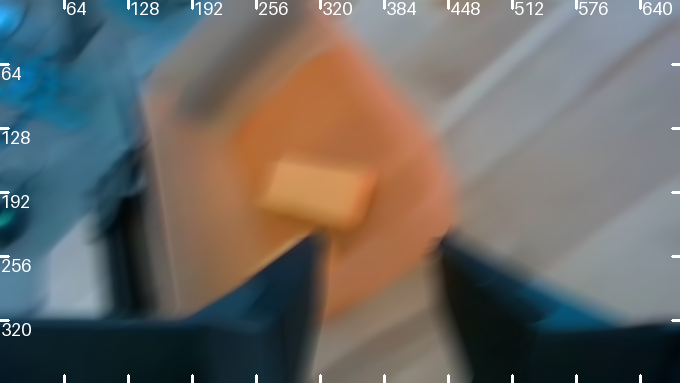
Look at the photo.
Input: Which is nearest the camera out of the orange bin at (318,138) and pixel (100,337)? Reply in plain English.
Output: Pixel (100,337) is nearer the lens.
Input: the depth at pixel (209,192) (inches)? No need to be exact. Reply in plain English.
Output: Pixel (209,192) sits about 9 inches away.
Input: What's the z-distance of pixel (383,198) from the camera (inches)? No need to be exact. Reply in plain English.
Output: Roughly 8 inches.
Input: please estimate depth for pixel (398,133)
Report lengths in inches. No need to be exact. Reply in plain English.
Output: I'd say 8 inches.
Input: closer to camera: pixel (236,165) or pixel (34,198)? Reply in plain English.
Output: That would be pixel (236,165).
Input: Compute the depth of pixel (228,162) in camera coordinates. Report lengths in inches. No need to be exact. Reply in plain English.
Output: 10 inches.
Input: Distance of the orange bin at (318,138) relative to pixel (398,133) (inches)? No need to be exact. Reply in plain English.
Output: They're about 2 inches apart.
